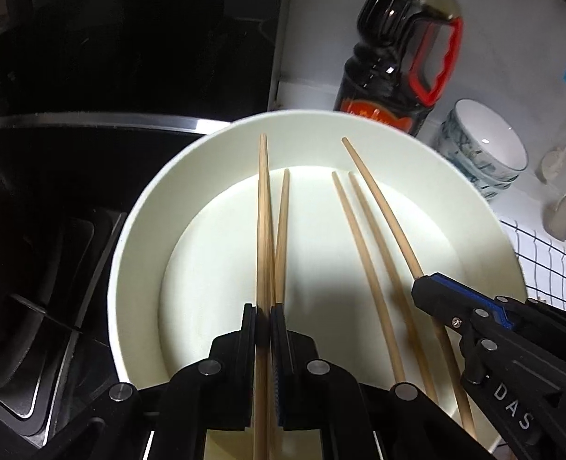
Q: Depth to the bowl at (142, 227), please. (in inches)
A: ~6.1 inches
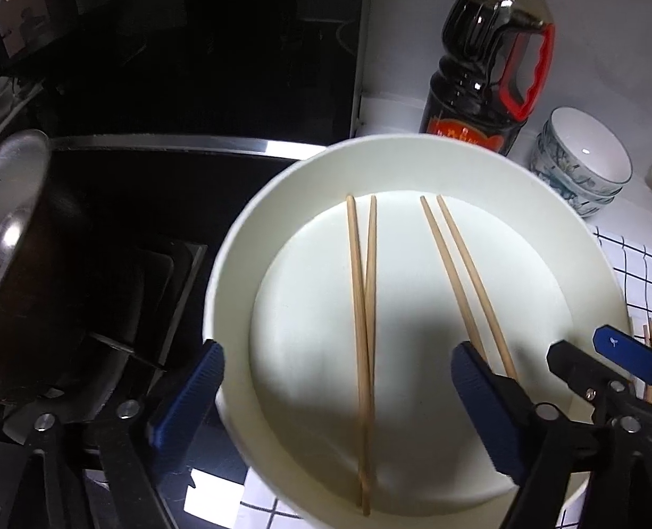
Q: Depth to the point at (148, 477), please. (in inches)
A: ~2.0 inches
